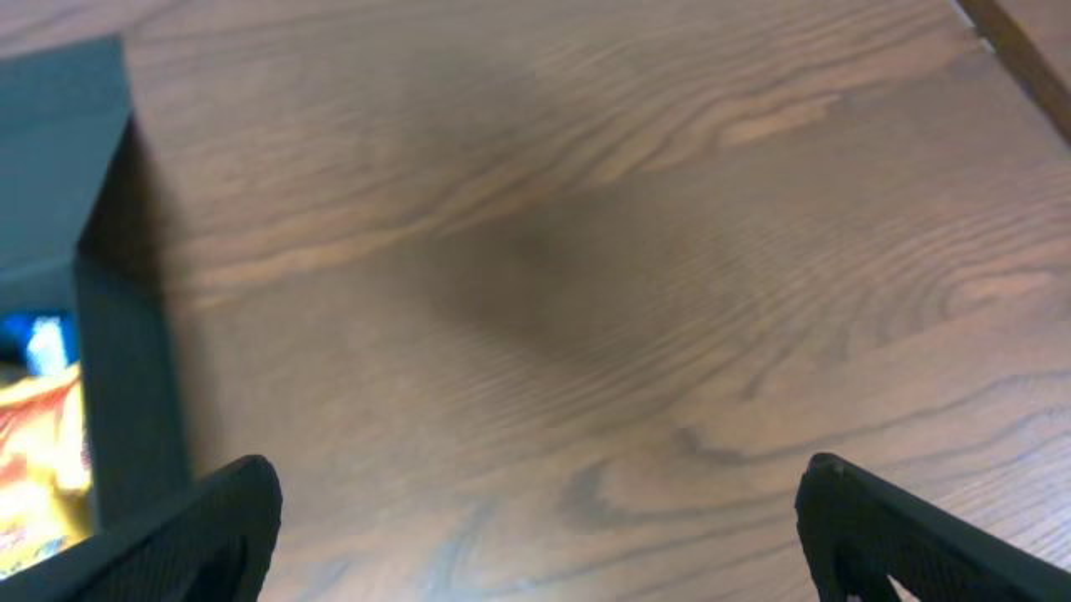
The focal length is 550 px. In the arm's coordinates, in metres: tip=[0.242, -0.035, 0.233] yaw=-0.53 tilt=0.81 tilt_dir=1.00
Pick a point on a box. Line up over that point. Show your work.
Box: at (69, 136)
Where the gripper would land: (513, 511)
Offset right in the picture ≈ -0.310 m
Offset up in the picture ≈ 0.237 m
Picture right, in the arm's axes = (cos(yaw), sin(yaw)) = (cos(-0.53), sin(-0.53)) = (0.863, -0.506)
Picture up, in the arm's axes = (-sin(yaw), cos(yaw)) = (0.506, 0.863)
Move = offset right × picture right + offset up × picture up = -0.310 × (0.863, -0.506) + 0.237 × (0.506, 0.863) = (-0.148, 0.361) m
Goal = tip + move = (0.242, -0.035) + (-0.148, 0.361) = (0.094, 0.326) m
Length of the move = √((-0.148)² + 0.361²) = 0.390 m
Lined up before the move (within 0.02 m)? 0.390 ≥ 0.02, so no
